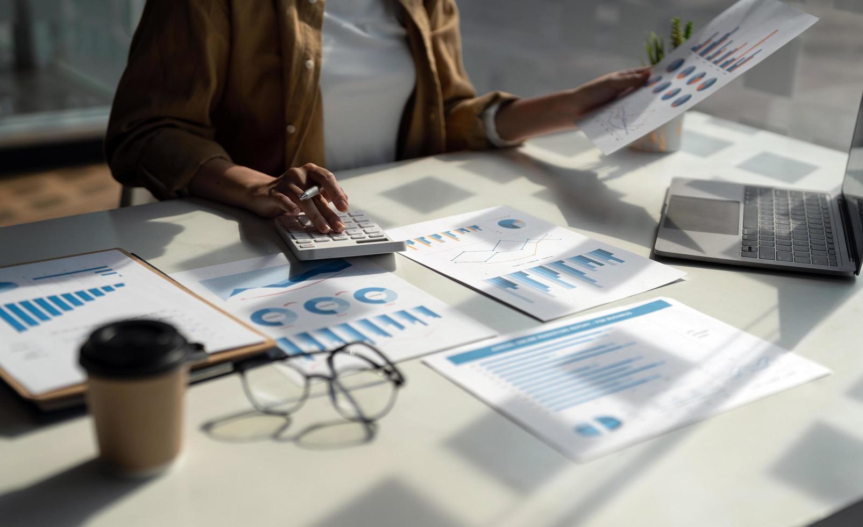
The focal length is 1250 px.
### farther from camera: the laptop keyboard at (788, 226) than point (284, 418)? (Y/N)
Y

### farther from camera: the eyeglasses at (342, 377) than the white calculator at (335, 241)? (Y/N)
N

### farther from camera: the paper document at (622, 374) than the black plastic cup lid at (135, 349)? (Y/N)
Y

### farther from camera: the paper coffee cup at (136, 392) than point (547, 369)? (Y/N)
N

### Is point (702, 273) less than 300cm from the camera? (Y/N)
Y

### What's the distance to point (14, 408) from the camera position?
I'd say 38.5in.

